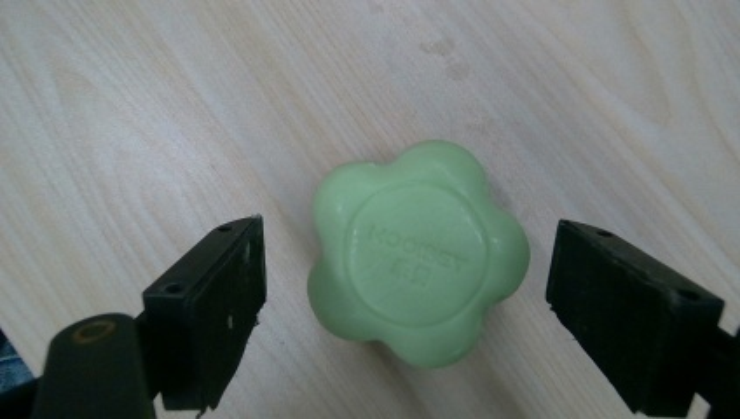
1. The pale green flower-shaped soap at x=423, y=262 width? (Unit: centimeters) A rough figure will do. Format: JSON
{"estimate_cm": 6}
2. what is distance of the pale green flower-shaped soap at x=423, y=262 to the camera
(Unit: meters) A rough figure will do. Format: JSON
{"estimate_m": 0.10}
